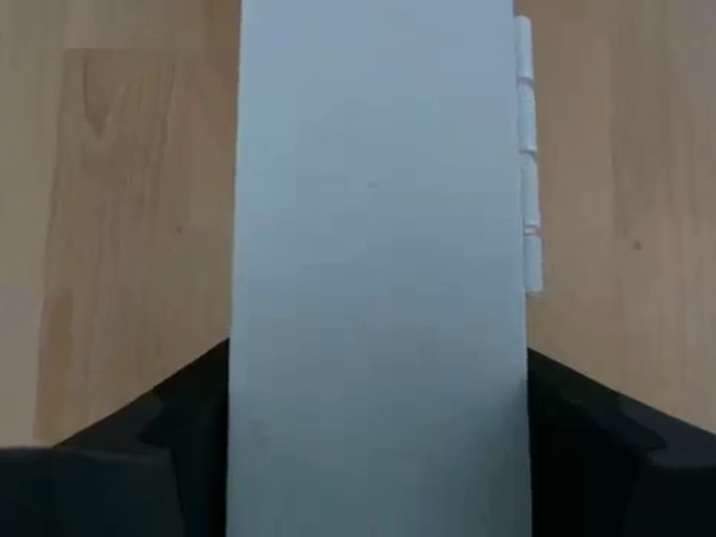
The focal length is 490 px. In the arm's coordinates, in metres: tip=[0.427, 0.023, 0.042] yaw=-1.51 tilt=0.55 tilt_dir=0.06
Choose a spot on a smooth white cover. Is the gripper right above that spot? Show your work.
Smooth white cover: at (373, 194)
Going straight down, the gripper lands at: (371, 352)
Error right in the picture ≈ -0.002 m
Error up in the picture ≈ 0.026 m
Picture right, in the arm's axes = (cos(yaw), sin(yaw)) = (cos(-1.51), sin(-1.51)) = (0.061, -0.998)
Picture up, in the arm's axes = (-sin(yaw), cos(yaw)) = (0.998, 0.061)
Move = error right × picture right + error up × picture up = -0.002 × (0.061, -0.998) + 0.026 × (0.998, 0.061) = (0.026, 0.004) m
New position = tip + move = (0.427, 0.023) + (0.026, 0.004) = (0.453, 0.027) m
Length of the move = √(0.026² + 0.004²) = 0.026 m
Lined up (within 0.02 m)? 0.026 ≥ 0.02, so no
